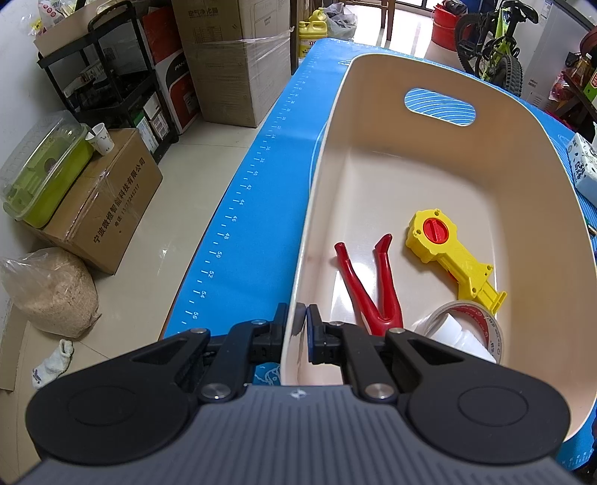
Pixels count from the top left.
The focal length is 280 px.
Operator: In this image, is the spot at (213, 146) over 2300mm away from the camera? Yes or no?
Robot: no
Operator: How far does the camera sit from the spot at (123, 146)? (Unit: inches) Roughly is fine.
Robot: 25in
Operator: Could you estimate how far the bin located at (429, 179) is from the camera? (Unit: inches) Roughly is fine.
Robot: 11in
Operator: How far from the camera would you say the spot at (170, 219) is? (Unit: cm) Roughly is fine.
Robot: 79cm
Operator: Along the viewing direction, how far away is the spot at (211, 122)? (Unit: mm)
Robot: 1009mm
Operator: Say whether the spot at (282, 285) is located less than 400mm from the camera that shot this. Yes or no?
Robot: yes
